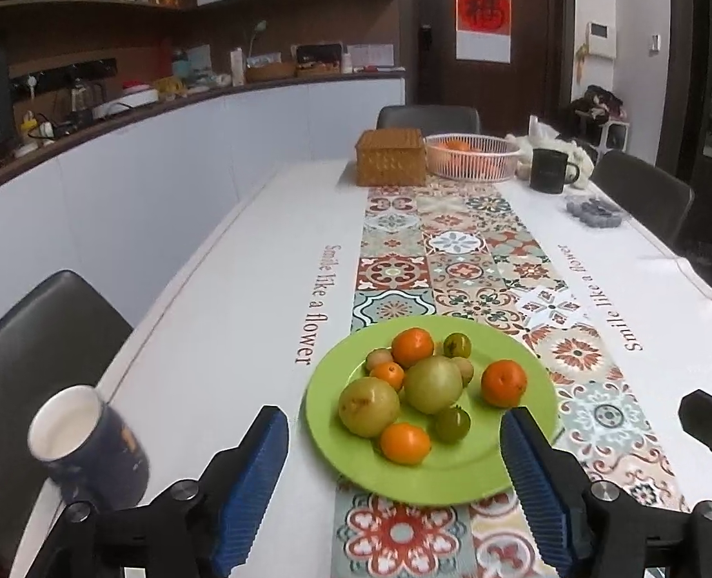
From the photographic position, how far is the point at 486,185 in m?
0.887

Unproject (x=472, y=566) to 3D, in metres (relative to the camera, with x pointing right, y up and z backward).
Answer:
(0.075, -0.187, -0.212)

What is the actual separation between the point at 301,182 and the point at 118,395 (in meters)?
0.726

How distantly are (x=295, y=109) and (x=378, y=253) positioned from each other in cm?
150.7

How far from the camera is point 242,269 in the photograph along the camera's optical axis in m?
0.597

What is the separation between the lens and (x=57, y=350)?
1.280 feet

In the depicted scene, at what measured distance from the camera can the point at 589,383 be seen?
0.342 m

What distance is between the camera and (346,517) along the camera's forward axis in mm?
256

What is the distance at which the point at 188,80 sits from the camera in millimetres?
1880

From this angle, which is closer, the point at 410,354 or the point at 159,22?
the point at 410,354

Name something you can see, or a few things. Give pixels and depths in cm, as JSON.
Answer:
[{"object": "wicker box", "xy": [391, 157], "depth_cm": 85.5}, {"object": "black mug", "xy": [550, 171], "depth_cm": 80.6}, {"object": "white basket", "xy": [473, 167], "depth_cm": 88.8}, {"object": "navy mug", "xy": [89, 446], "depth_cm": 22.1}, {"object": "green plate", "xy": [463, 480], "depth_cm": 25.7}]

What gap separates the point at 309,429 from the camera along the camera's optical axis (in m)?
0.331

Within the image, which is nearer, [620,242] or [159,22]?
[620,242]

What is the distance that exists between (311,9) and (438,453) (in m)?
2.219

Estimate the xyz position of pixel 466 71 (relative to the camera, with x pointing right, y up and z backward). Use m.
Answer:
(0.623, 1.307, -2.038)

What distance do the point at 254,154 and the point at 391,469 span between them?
194.3 cm

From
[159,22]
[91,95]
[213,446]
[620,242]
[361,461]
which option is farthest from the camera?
[159,22]

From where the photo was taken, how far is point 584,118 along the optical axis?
1.784 metres
